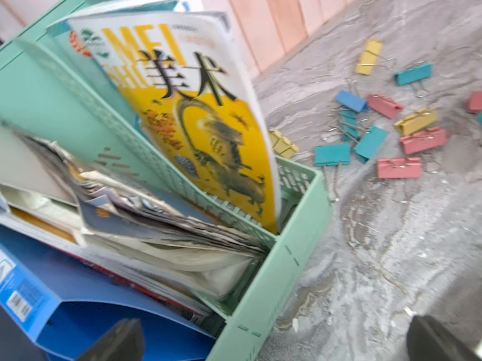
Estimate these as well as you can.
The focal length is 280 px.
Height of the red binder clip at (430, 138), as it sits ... 2cm.
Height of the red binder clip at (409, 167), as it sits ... 2cm.
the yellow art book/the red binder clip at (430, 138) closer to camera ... The yellow art book.
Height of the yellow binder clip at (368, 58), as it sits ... 5cm.
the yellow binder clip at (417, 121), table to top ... 2cm.
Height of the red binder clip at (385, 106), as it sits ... 2cm.
